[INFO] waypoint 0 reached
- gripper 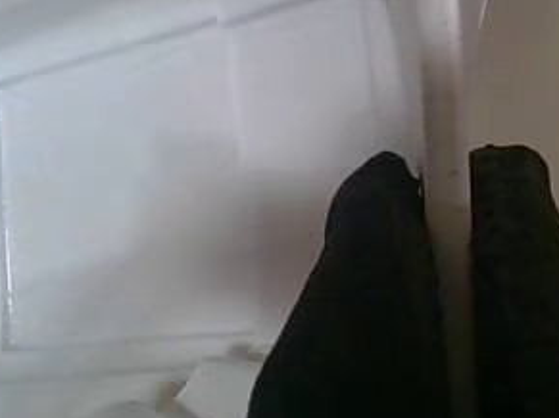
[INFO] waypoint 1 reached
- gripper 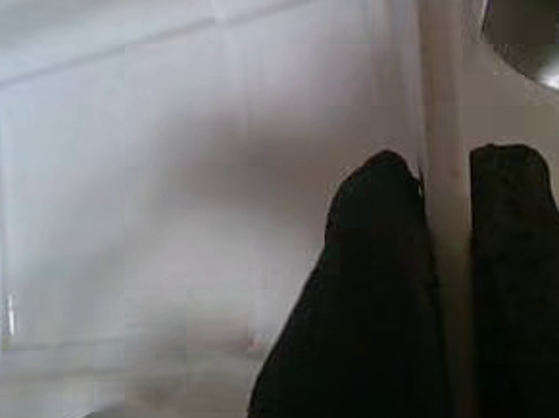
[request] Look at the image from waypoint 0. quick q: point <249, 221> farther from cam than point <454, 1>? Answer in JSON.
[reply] {"value": true}
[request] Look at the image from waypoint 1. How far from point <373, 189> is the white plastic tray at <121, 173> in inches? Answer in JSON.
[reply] {"value_in": 4.5}
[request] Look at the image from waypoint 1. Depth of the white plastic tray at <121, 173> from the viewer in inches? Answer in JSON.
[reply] {"value_in": 7.3}
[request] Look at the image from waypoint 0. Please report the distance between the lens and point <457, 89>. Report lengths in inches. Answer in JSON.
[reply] {"value_in": 3.3}
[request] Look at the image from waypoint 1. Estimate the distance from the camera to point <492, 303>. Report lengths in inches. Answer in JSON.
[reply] {"value_in": 2.6}
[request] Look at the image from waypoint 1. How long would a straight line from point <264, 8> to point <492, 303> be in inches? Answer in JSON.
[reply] {"value_in": 4.4}
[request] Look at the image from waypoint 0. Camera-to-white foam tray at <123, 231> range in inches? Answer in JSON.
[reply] {"value_in": 6.9}
